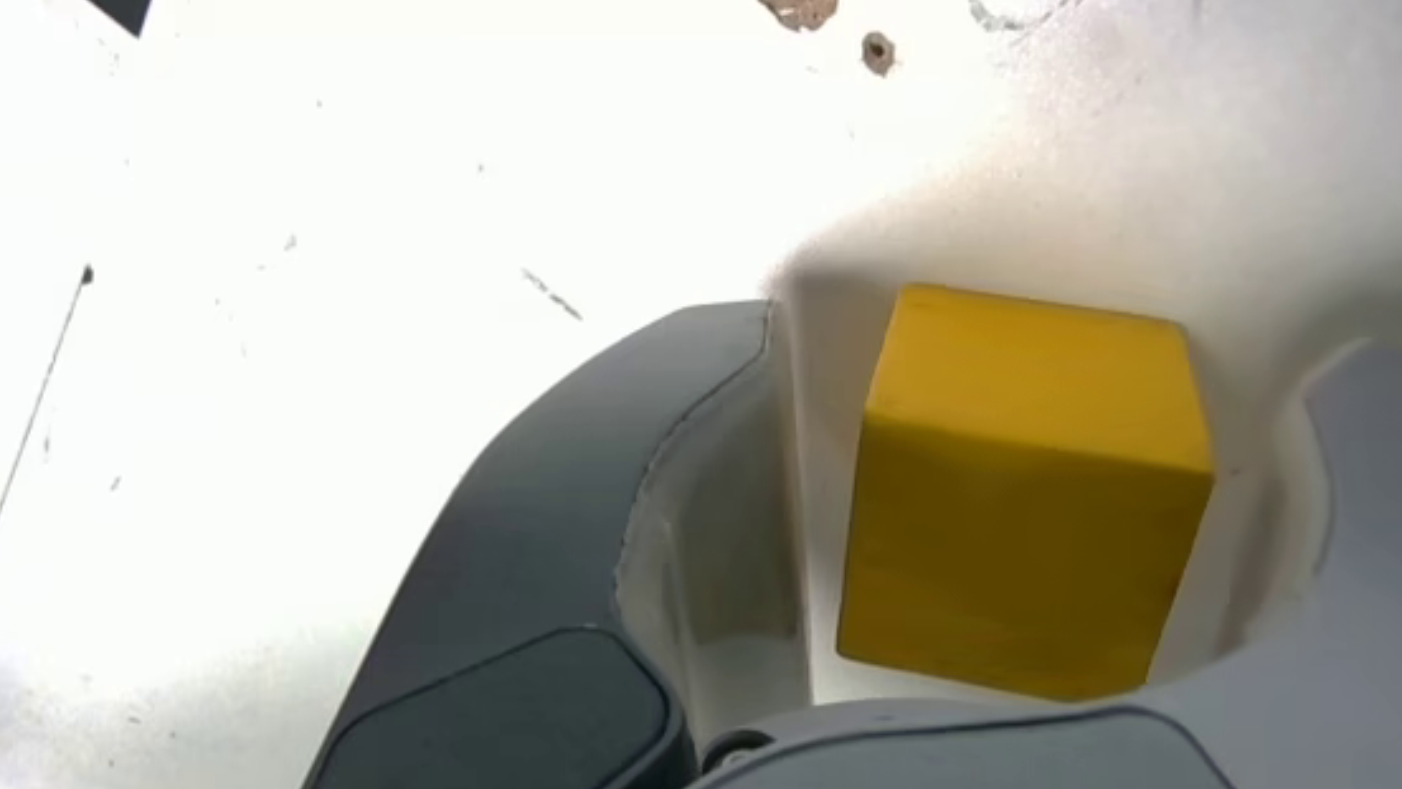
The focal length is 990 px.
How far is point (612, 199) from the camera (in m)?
0.154
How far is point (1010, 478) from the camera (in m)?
0.115
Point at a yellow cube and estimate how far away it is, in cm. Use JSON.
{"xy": [1025, 490], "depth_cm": 11.6}
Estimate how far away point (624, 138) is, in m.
0.148
